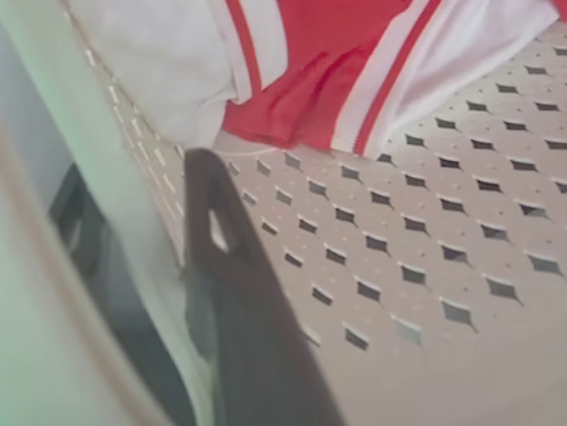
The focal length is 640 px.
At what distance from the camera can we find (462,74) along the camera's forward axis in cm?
23.8

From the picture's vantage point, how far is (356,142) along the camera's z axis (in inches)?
9.22

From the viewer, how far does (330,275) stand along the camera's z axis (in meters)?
0.191

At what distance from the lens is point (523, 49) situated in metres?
0.242

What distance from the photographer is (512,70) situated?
23.9 centimetres

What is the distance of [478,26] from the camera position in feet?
0.776
